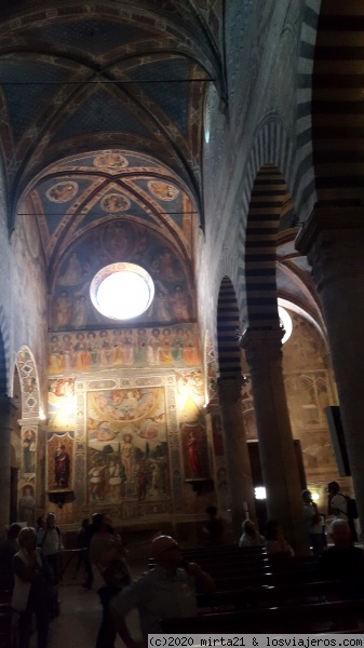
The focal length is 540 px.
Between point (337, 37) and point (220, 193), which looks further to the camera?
point (220, 193)

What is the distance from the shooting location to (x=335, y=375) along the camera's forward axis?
5.13m

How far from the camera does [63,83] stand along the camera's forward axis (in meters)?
12.6

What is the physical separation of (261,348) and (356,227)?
3.72 metres

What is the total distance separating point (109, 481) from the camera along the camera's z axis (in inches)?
672

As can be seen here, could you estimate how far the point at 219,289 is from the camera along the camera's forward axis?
12086mm

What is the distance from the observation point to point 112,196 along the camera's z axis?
62.2ft

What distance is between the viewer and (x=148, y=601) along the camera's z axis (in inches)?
123

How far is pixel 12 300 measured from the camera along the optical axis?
13812 mm

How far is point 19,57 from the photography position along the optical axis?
12156 mm

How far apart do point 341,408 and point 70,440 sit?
45.0ft

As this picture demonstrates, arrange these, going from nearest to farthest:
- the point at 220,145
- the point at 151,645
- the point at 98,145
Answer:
the point at 151,645 < the point at 220,145 < the point at 98,145

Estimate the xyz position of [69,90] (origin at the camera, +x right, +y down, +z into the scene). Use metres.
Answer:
(-2.82, -5.87, 13.64)

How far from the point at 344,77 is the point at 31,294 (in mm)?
12970

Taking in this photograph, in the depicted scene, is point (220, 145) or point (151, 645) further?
point (220, 145)

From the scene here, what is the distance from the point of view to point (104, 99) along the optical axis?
14266 millimetres

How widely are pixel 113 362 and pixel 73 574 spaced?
6.77 metres

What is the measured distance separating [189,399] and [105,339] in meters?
3.62

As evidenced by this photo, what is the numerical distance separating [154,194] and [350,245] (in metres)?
14.2

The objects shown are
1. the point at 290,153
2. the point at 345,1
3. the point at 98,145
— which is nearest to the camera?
the point at 345,1

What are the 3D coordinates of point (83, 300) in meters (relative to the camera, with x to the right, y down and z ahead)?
(-3.53, -0.83, 19.53)

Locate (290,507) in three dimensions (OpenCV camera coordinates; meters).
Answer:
(1.60, 2.71, 8.05)
